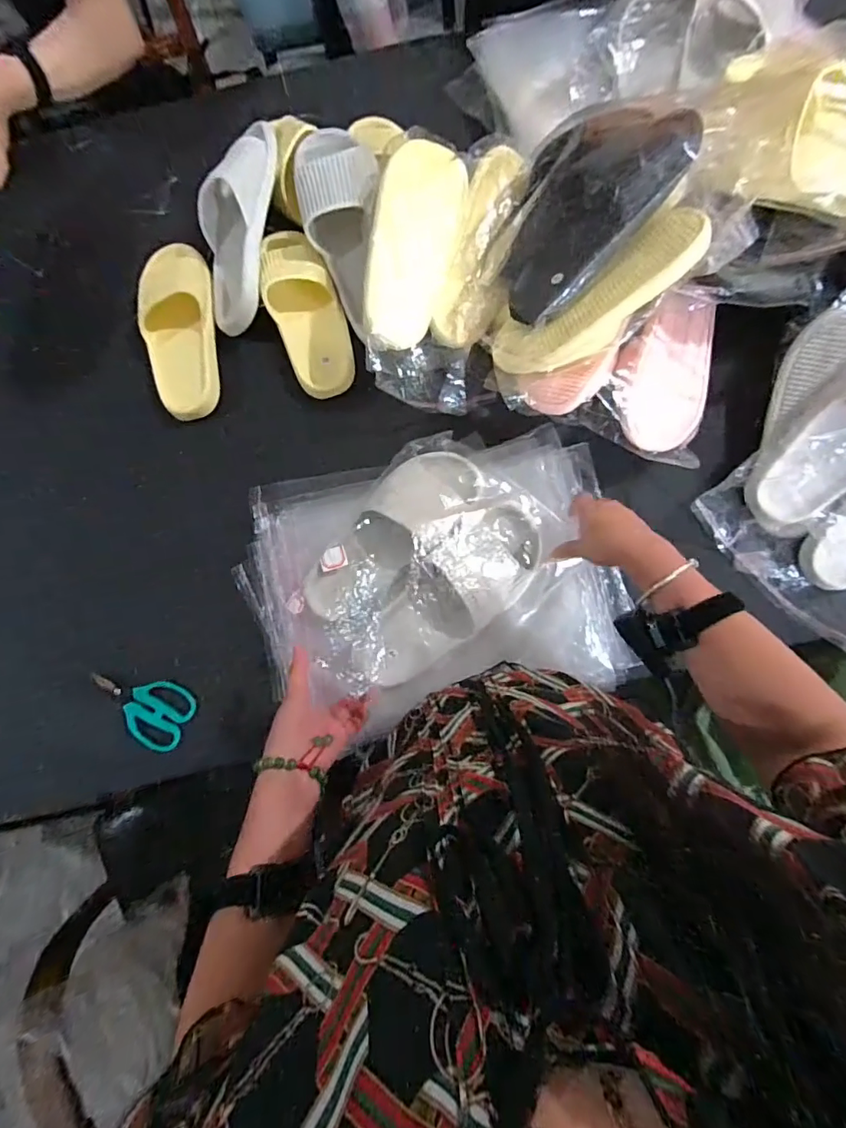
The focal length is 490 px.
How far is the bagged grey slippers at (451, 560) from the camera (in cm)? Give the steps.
Edges: (312, 664), (557, 436)
True size across the line of sight ≈ 40.9 cm
Size in pixels = √((557 - 312)² + (664 - 436)²) = 335 px
Distance = focal length · true size / size in pixels = 490 · 40.9 / 335 = 59.8 cm
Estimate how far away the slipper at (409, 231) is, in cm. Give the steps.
Edges: (429, 139), (398, 350)
True size across the line of sight ≈ 26.9 cm
Size in pixels = √((429 - 398)² + (350 - 139)²) = 213 px
Distance = focal length · true size / size in pixels = 490 · 26.9 / 213 = 61.9 cm
